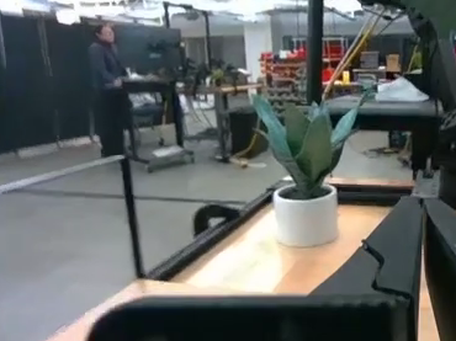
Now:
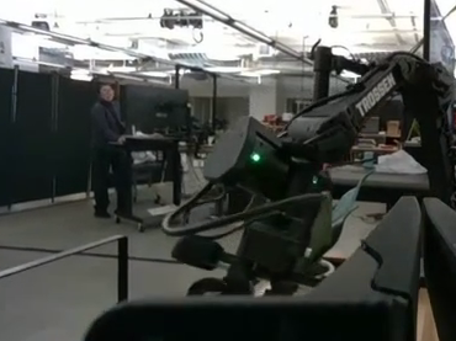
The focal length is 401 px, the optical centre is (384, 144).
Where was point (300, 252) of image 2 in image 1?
moved
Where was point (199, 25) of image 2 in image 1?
out of view
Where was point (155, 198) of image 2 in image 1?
[159, 140]
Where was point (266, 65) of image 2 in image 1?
[259, 1]
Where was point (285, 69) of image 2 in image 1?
[279, 4]
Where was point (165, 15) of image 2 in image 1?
out of view
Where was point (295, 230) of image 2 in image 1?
moved
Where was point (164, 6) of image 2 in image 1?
out of view
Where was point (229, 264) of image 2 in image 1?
moved
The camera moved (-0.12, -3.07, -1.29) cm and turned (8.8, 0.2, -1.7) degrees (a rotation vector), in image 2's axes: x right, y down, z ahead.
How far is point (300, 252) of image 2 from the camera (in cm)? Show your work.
Match in image 1: it moved, so can't triangulate
Depth by eye ≈ 42.1 cm
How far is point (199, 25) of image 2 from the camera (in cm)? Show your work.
Match in image 1: out of view, so can't triangulate
Depth by eye ≈ 510.4 cm
